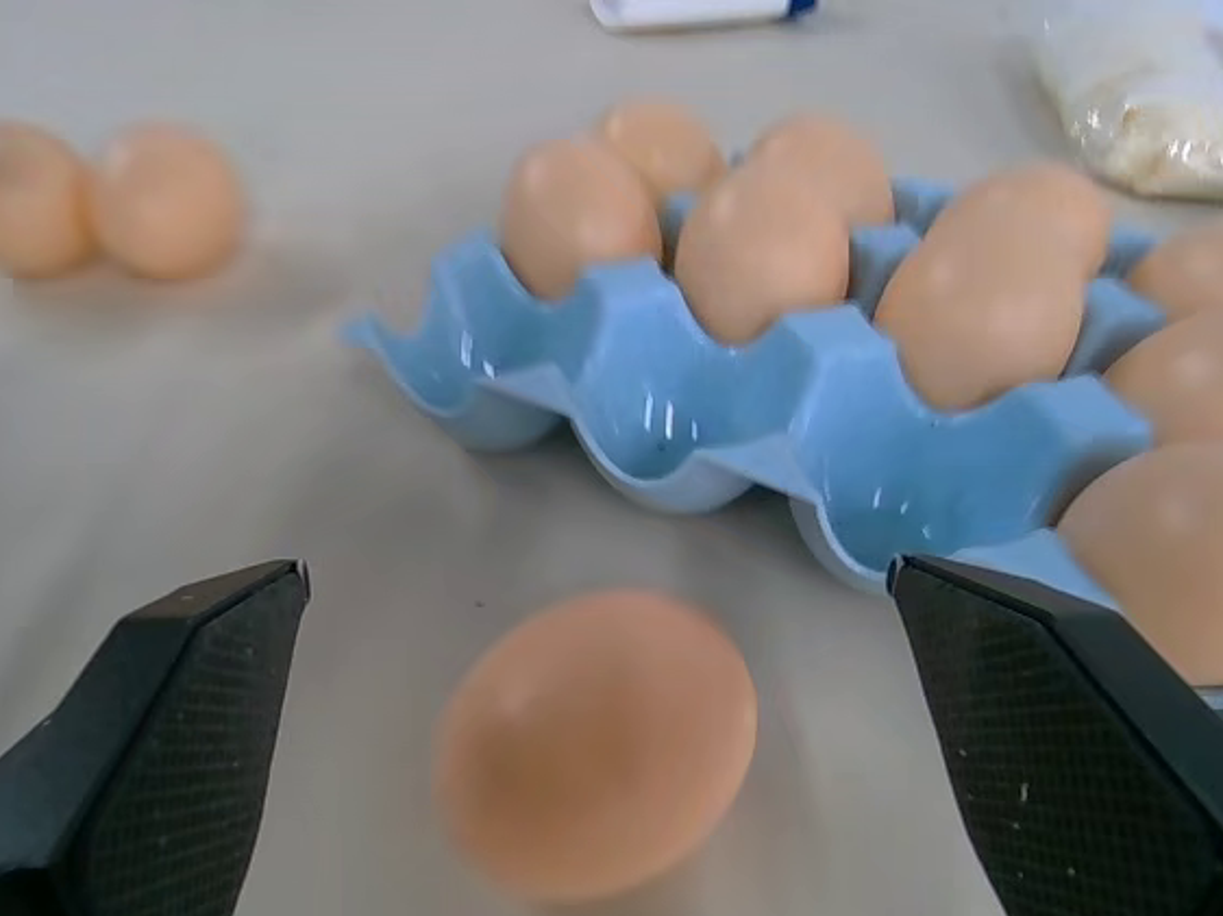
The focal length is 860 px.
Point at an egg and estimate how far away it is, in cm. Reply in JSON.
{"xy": [597, 738], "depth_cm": 11.2}
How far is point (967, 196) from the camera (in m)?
0.20
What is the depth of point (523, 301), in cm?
21.1
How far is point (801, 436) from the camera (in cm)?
17.6
